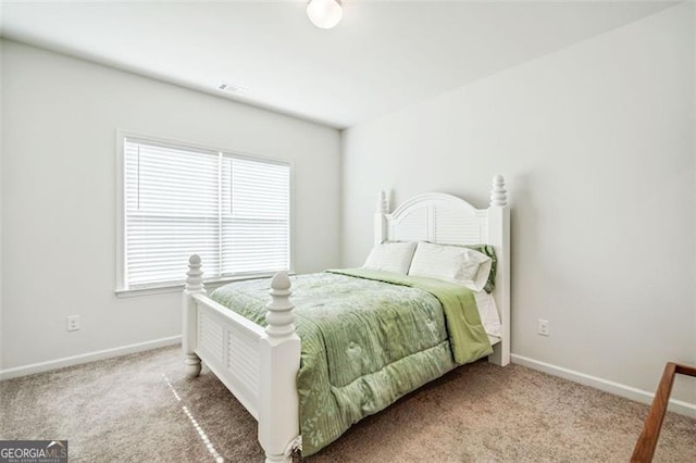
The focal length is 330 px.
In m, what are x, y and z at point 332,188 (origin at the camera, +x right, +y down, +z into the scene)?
(-0.22, -0.59, 4.51)

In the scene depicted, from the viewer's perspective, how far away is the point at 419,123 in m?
3.56

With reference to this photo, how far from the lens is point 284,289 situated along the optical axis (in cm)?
145

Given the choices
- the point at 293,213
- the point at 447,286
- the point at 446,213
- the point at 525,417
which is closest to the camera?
the point at 525,417

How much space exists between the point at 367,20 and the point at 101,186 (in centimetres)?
255

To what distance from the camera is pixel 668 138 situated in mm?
2066

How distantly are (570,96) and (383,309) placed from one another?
2.15 metres

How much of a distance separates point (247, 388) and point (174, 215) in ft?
6.99

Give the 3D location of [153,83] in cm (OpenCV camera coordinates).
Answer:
(-182, -139, 308)

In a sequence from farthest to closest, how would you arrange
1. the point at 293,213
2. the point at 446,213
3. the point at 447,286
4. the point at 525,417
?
the point at 293,213 → the point at 446,213 → the point at 447,286 → the point at 525,417

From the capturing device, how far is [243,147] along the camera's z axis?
144 inches

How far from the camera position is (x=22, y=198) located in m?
2.50

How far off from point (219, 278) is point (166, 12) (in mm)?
2369

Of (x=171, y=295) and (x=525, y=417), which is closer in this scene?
(x=525, y=417)

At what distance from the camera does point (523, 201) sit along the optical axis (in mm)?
2738

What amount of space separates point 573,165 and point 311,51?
7.15ft

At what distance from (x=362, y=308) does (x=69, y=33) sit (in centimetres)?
285

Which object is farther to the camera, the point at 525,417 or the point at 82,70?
the point at 82,70

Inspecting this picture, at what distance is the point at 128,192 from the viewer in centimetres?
297

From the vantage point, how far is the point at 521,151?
9.02 ft

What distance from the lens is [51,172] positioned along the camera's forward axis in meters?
2.61

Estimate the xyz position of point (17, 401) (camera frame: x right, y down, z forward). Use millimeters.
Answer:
(-2128, 1097, 2117)

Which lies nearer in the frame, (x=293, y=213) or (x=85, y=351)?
(x=85, y=351)
